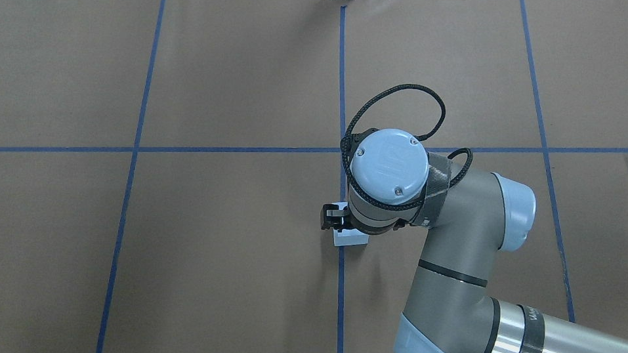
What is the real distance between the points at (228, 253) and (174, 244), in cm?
9.8
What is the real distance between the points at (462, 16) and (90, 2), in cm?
83.1
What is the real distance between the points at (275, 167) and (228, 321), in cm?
29.7
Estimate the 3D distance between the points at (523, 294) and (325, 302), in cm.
34.5
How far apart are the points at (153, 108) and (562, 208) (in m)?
0.825
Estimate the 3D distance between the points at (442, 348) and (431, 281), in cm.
6.7
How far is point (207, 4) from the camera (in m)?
1.026
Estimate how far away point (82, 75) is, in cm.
94.8
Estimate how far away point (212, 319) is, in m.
0.787
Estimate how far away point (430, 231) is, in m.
0.486
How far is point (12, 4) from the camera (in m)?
1.021
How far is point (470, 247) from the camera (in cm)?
46.2
